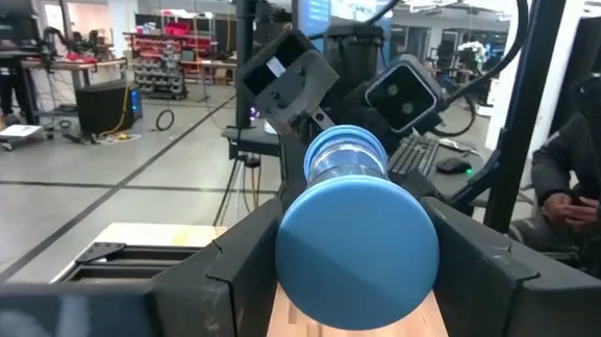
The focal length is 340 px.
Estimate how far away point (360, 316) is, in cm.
8.8
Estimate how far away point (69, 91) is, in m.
4.220
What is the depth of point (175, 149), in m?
3.633
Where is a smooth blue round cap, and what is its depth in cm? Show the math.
Location: (356, 249)
Edge pixels: (276, 252), (437, 252)
Apparent size = 437 − 276 = 161 px
Real size ≈ 4.1 cm
Depth = focal length × real size ÷ apparent size = 340 × 4.1 ÷ 161 = 8.7 cm
